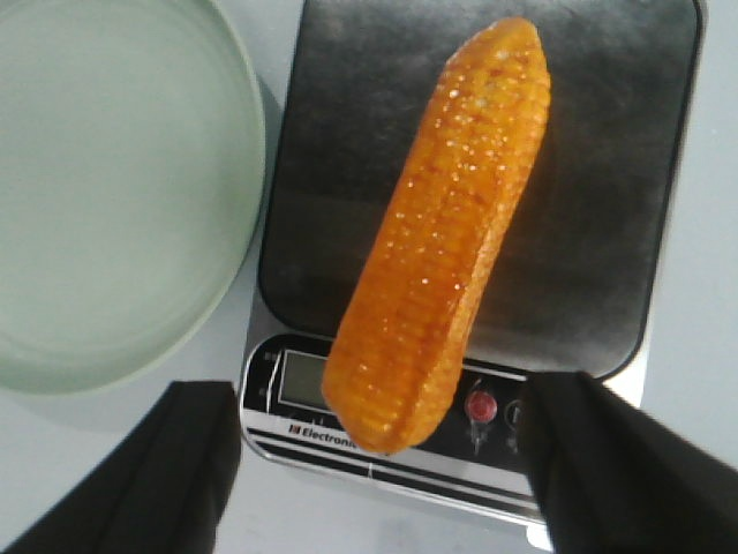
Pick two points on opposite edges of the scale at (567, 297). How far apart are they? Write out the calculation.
Actual span ≈ 13.6 cm
Opposite edges: (268, 206), (655, 270)
Span in pixels = √((655 − 268)² + (270 − 206)²) = 392 px
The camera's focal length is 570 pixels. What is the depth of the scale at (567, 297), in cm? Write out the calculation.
Depth = focal length × actual span / span in pixels = 570 × 13.6 / 392 = 19.8 cm
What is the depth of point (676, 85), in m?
0.187
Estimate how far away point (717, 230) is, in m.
0.218
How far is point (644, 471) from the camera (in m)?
0.085
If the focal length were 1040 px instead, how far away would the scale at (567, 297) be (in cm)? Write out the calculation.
Depth = focal length × actual span / span in pixels = 1040 × 13.6 / 392 = 36.1 cm
